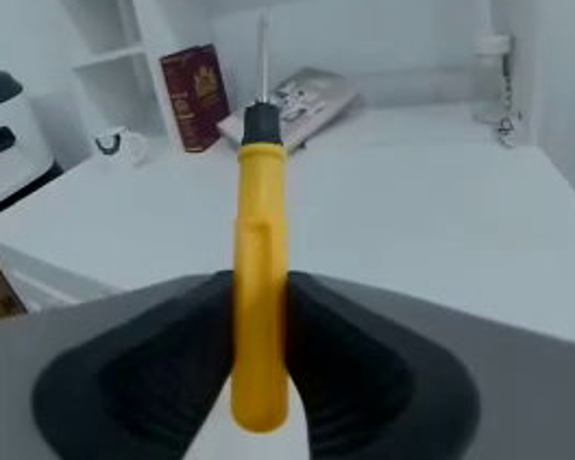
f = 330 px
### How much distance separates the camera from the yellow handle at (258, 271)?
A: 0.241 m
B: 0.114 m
B: 0.114 m

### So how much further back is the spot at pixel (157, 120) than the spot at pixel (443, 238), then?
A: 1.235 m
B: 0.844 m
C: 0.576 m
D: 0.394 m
C: 0.576 m

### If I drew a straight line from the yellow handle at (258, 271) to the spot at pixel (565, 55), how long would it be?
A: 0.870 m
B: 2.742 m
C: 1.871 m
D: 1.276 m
A: 0.870 m

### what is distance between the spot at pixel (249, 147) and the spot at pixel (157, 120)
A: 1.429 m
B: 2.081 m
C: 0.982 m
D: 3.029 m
C: 0.982 m

